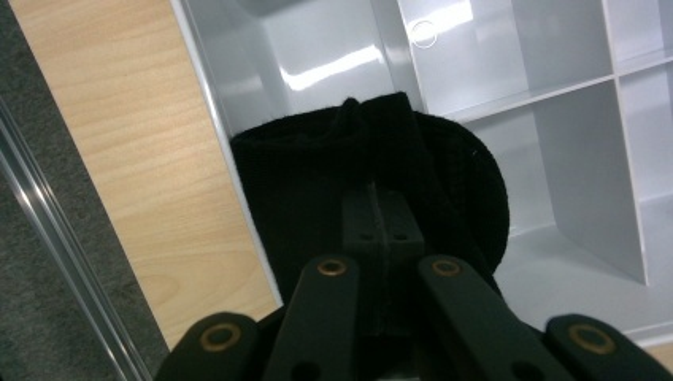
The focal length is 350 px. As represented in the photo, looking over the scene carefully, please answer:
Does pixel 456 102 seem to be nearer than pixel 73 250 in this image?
Yes

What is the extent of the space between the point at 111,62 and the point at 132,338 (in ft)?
3.28

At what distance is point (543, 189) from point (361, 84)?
10.4 centimetres

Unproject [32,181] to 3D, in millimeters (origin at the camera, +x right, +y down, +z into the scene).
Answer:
(-731, -22, 821)

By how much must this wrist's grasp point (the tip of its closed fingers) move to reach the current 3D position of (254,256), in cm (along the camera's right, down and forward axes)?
(-5.4, 2.8, 7.4)

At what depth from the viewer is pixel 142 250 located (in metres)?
0.19

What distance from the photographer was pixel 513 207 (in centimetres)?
17.4

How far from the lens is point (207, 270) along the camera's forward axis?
190mm

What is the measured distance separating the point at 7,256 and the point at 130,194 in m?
1.03

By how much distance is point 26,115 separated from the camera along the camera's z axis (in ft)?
2.61

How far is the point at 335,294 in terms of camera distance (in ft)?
0.21

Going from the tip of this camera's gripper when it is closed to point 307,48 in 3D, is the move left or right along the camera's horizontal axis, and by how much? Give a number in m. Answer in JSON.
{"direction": "left", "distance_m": 0.024}

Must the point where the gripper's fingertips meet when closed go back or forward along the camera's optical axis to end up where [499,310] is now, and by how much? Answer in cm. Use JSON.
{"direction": "back", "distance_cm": 5.4}

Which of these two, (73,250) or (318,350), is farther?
(73,250)

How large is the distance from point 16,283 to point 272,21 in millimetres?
1141

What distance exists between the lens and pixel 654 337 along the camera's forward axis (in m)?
0.10

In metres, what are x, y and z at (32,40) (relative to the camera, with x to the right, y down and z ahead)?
(-0.148, -0.073, 0.166)

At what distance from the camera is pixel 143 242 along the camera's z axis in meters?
0.19

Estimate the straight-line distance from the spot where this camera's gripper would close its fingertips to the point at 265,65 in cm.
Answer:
9.0

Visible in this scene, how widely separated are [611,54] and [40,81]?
40.86 inches

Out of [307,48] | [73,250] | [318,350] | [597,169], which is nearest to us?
[318,350]

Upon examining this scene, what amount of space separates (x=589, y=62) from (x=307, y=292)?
4.90 inches

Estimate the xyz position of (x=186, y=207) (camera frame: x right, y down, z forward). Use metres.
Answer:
(-0.080, 0.009, 0.182)

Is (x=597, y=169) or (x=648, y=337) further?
(x=597, y=169)

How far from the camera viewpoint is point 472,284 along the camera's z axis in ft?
0.22

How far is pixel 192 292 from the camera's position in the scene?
193 millimetres

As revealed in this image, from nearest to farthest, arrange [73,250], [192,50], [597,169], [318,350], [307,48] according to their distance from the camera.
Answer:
[318,350]
[192,50]
[597,169]
[307,48]
[73,250]
